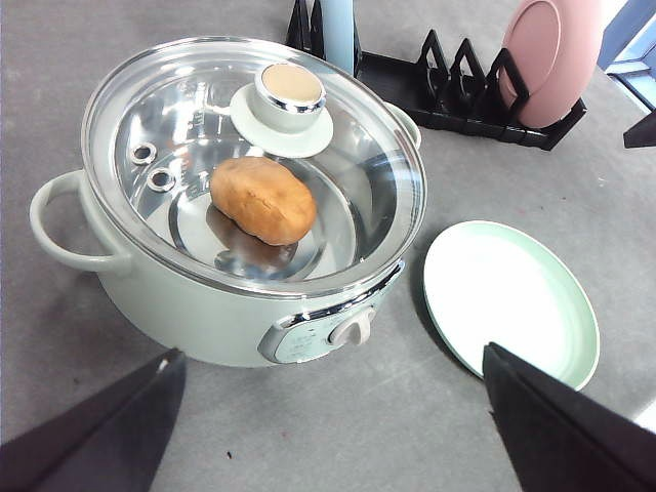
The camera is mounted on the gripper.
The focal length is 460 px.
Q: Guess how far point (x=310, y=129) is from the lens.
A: Roughly 30.5 centimetres.
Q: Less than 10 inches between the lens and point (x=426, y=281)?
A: No.
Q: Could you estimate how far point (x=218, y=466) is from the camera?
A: About 34.1 centimetres.
